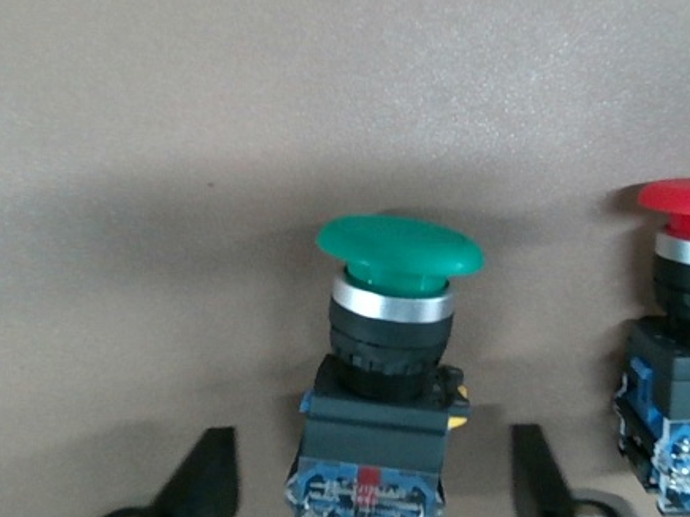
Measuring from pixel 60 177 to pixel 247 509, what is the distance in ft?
0.333

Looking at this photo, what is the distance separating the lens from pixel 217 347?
16.8 centimetres

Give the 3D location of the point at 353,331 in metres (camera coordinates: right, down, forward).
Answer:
(0.002, 0.016, 0.138)

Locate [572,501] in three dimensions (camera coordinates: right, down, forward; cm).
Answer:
(4.3, 4.7, 11.5)

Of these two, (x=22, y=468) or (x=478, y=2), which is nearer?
(x=478, y=2)

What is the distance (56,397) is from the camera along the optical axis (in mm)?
174

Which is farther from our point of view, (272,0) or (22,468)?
(22,468)

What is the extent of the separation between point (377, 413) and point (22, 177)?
0.108 m

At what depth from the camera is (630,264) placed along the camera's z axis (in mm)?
155

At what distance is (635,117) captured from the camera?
0.486ft

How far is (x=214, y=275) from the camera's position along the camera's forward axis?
0.165m

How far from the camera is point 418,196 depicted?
0.157 m

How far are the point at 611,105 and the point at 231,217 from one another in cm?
10.2

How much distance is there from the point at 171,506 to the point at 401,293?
0.062 metres

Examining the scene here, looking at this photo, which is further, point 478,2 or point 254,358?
point 254,358

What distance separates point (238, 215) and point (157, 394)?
0.053 meters

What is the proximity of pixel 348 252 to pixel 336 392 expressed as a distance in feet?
0.108

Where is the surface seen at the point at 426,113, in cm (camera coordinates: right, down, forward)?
(2.1, -3.7, 15.3)

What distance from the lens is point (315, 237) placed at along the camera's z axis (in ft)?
0.529

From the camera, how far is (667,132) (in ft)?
0.486

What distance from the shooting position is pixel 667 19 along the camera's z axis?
0.470ft
